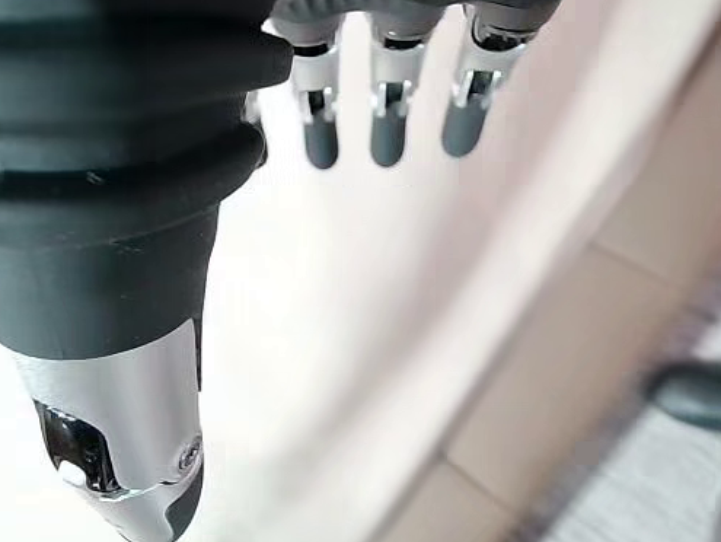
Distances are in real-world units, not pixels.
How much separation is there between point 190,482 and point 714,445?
23.83 inches

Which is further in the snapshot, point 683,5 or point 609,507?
point 609,507

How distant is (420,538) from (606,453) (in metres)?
0.277

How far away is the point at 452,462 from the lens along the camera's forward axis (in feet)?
1.283

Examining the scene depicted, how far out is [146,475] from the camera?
69 mm

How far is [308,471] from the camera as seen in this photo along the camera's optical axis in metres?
0.333

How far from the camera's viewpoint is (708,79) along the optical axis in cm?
33.6

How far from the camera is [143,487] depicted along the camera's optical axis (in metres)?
0.070

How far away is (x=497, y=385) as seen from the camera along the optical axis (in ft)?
1.244

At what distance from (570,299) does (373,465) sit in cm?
19.9

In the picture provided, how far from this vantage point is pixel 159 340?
0.059 m

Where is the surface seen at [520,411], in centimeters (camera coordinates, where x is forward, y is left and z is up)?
(37.8, -12.8, -11.3)

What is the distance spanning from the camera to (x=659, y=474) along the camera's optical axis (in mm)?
527

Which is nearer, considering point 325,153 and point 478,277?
point 325,153

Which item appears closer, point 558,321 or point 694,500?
point 558,321

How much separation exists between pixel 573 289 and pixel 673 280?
6.8cm

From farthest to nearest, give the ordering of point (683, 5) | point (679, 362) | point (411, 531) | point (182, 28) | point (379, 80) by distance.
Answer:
1. point (679, 362)
2. point (411, 531)
3. point (683, 5)
4. point (379, 80)
5. point (182, 28)

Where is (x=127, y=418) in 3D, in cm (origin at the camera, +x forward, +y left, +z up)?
(6.2, 3.3, -2.1)

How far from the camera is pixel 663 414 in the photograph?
535mm

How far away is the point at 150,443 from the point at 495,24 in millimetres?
138

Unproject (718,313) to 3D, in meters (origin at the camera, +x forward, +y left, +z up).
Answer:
(0.534, -0.391, -0.047)

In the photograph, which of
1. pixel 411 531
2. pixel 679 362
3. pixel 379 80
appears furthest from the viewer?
pixel 679 362

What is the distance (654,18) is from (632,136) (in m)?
0.073
